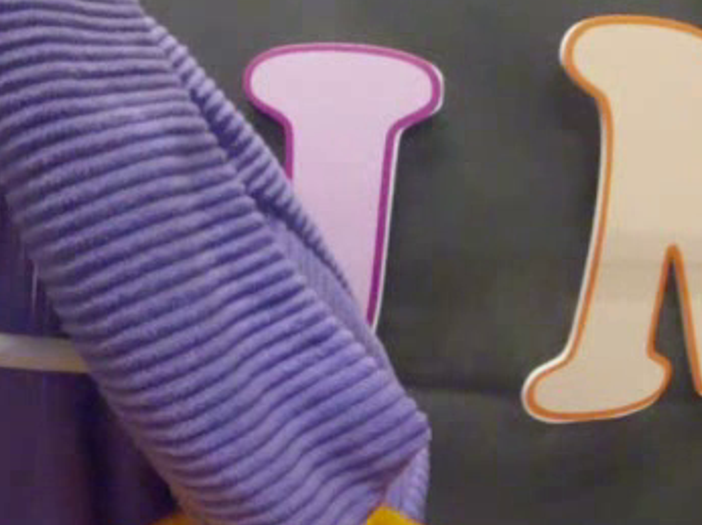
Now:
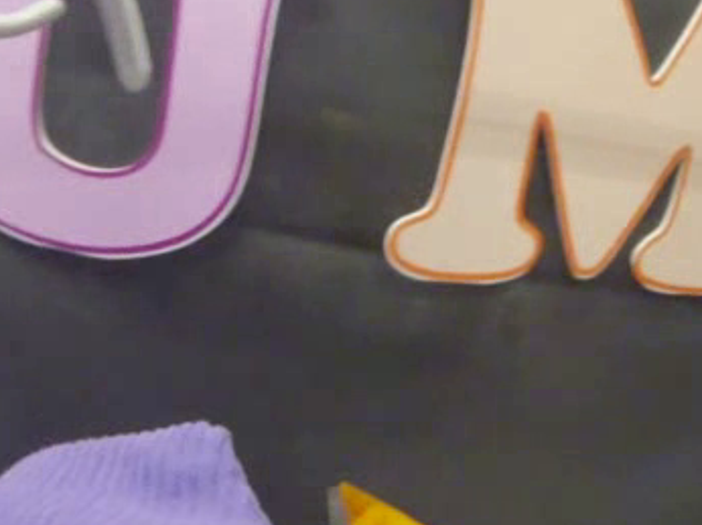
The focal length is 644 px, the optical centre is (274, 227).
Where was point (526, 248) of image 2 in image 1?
[656, 378]
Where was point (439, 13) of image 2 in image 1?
[562, 150]
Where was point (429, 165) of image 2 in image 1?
[564, 312]
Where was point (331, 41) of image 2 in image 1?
[451, 187]
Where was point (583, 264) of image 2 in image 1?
out of view
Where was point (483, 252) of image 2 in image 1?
[617, 389]
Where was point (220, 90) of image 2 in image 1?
[342, 254]
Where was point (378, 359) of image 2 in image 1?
[516, 497]
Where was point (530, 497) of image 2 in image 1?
out of view
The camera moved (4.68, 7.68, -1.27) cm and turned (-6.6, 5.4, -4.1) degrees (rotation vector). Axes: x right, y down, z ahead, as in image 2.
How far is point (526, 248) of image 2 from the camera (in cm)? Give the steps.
Same point in image 1: (656, 378)
Lens distortion: too large to triangulate
Depth: about 45.0 cm
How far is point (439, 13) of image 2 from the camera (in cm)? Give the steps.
Same point in image 1: (562, 150)
Lens distortion: too large to triangulate
Depth: about 42.6 cm
